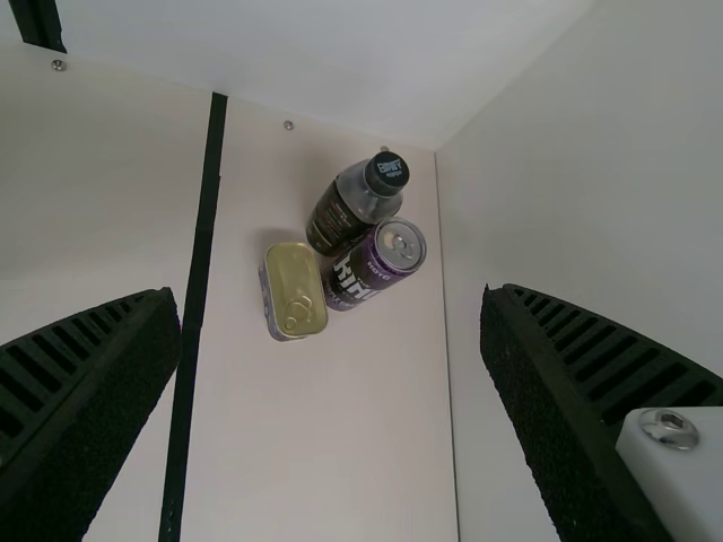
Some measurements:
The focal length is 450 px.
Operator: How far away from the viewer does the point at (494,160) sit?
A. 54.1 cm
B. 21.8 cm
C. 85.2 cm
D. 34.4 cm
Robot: A.
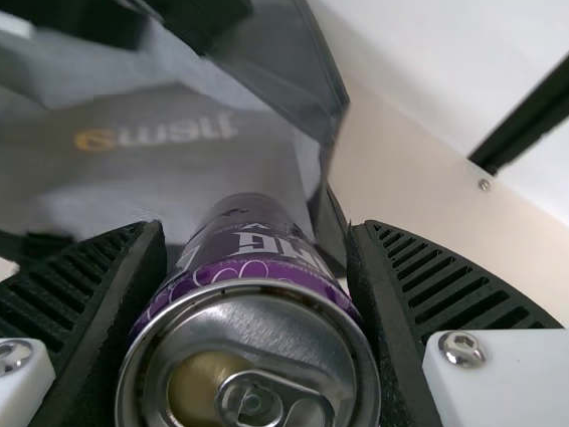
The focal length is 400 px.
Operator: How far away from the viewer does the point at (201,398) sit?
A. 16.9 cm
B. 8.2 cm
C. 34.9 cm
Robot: B.
